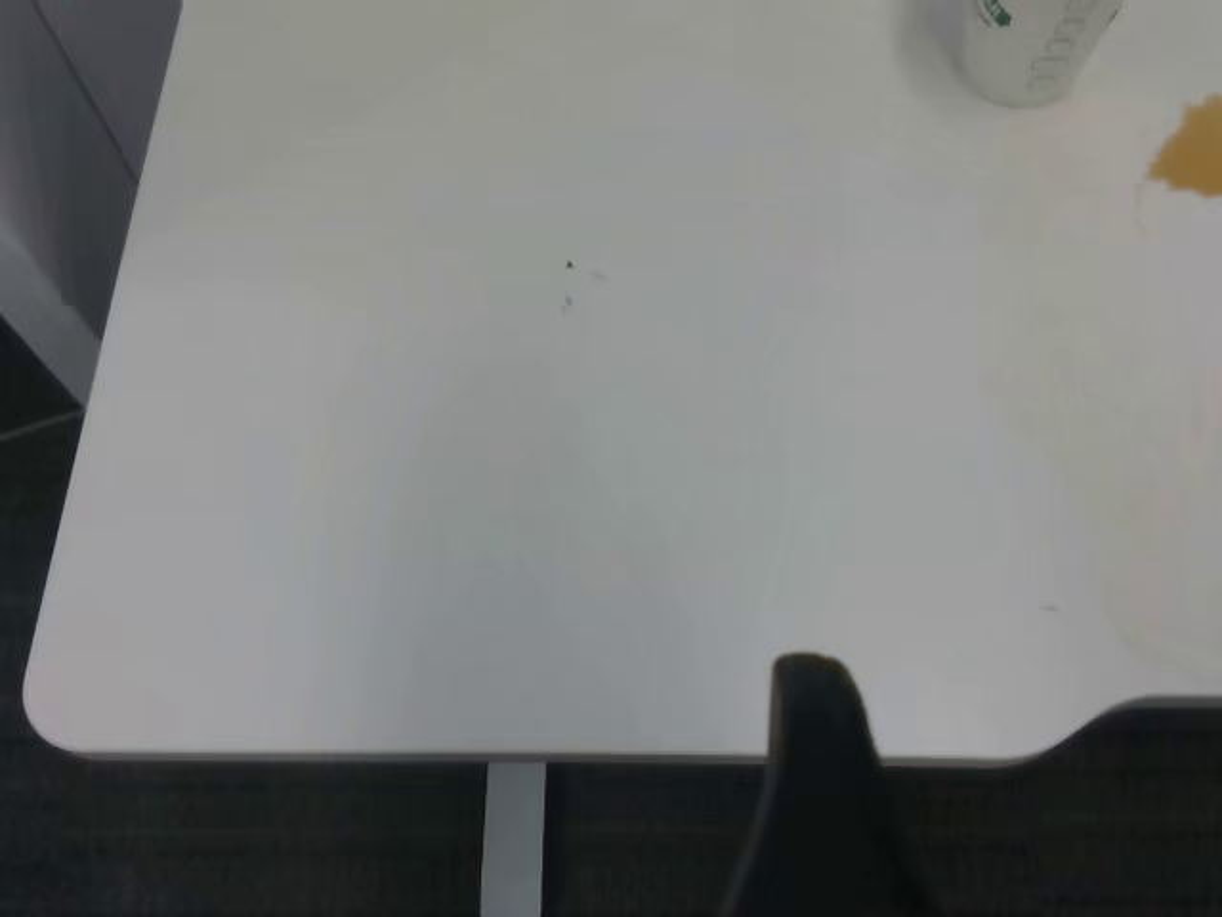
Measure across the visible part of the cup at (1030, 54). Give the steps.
Actual size ≈ 6.3 cm
Edge pixels: (961, 54), (1091, 54)
Apparent size = 1091 - 961 = 130 px
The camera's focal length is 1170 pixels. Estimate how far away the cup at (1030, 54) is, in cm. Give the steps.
Depth = focal length · actual size / apparent size = 1170 · 6.3 / 130 = 56.7 cm
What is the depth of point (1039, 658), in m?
0.483
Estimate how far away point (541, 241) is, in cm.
58.0
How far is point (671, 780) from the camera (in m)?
1.261
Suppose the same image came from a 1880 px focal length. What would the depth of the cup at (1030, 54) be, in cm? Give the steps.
Depth = focal length · actual size / apparent size = 1880 · 6.3 / 130 = 91.1 cm
